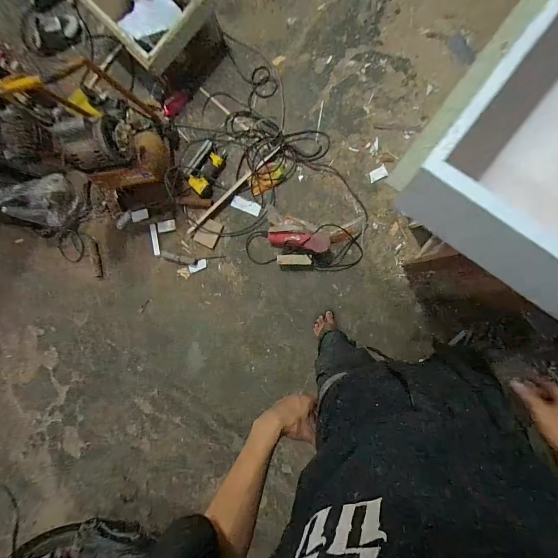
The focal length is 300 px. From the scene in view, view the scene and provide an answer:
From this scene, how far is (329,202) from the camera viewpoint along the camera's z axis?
1372 mm

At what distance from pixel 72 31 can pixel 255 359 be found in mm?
1867

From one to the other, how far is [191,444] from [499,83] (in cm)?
178.1

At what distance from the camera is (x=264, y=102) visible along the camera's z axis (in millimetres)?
1379

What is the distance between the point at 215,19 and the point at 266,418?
1629 mm

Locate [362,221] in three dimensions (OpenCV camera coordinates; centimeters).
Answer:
(38.1, -26.0, 134.3)

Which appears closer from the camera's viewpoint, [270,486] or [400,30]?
[270,486]

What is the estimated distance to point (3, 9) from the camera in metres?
1.588

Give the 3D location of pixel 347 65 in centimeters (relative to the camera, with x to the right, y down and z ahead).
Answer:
(30.3, -94.2, 130.9)

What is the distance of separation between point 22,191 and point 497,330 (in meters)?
2.149

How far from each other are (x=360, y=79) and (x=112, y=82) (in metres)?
1.005

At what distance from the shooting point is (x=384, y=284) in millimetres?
1339

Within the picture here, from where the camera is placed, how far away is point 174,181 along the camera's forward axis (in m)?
1.430

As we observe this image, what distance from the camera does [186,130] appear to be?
1.463 metres

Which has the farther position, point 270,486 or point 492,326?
point 492,326

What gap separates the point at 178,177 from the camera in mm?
1434

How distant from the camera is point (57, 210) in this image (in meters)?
1.457

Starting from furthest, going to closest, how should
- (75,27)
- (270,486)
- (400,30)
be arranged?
(75,27)
(400,30)
(270,486)

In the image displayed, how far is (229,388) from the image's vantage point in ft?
5.010

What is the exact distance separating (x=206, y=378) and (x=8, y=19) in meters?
2.208

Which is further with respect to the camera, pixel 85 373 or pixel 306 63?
pixel 85 373

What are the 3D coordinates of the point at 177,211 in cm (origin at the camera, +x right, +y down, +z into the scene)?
(-50.5, -33.7, 147.8)

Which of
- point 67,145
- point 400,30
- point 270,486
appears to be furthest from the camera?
point 400,30
